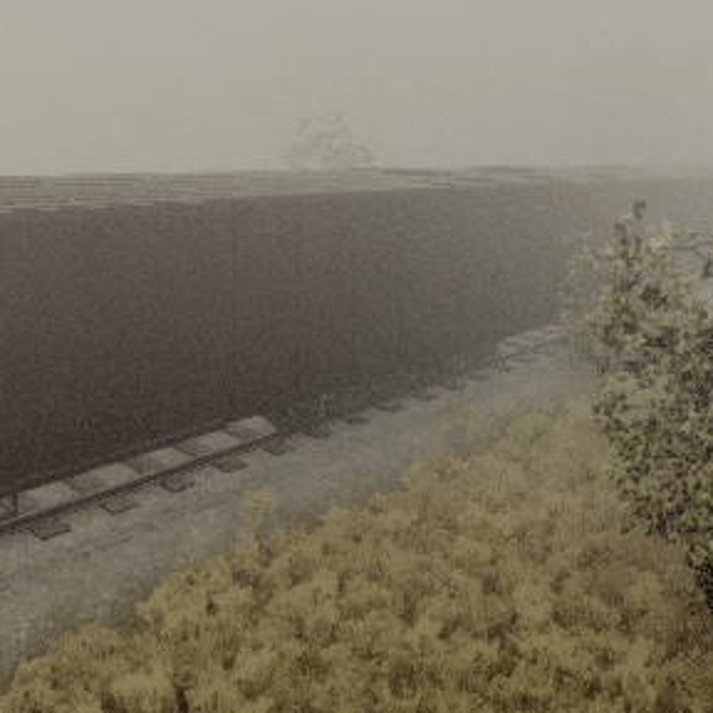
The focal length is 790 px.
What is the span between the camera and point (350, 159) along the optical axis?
3062cm

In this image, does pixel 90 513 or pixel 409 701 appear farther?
pixel 90 513

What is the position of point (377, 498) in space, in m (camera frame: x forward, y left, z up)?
(14.17, -0.41, -2.31)

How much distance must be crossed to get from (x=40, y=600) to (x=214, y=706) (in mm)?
2834

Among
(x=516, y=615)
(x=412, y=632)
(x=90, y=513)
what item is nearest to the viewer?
(x=412, y=632)

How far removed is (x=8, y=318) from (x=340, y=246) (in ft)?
18.8

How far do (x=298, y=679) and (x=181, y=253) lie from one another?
5917mm

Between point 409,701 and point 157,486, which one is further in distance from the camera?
point 157,486

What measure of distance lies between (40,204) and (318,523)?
258 inches

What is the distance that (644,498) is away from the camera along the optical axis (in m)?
10.3

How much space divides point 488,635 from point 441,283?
294 inches

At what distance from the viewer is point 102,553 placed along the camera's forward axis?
12.3m

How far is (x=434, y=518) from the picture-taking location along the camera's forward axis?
13.9 metres

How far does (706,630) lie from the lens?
35.7ft

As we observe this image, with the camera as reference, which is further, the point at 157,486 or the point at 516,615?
the point at 157,486

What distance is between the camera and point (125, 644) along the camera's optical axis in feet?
35.9

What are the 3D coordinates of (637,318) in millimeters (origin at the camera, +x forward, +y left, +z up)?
(10847, -3942, 560)

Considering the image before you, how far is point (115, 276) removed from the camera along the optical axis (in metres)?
11.4

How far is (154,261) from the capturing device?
1175 centimetres

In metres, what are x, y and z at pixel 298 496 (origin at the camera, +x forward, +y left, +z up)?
(14.03, 0.91, -2.21)

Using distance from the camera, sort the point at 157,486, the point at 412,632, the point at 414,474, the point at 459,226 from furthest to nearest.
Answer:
the point at 459,226 → the point at 414,474 → the point at 157,486 → the point at 412,632

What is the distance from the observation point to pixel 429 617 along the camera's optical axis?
11252 mm
